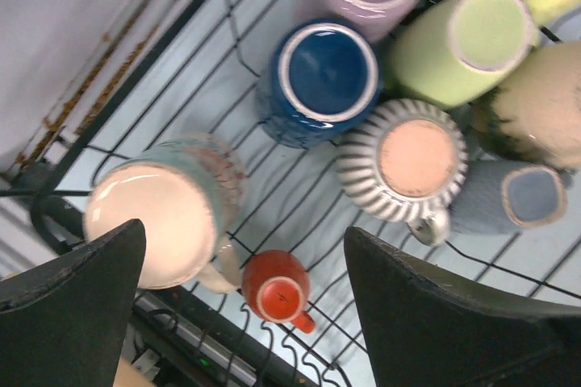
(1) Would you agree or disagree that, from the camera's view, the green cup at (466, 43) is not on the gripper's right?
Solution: disagree
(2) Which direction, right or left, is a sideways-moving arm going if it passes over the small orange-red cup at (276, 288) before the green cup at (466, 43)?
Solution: right
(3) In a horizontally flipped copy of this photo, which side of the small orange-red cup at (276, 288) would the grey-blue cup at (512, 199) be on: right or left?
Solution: left
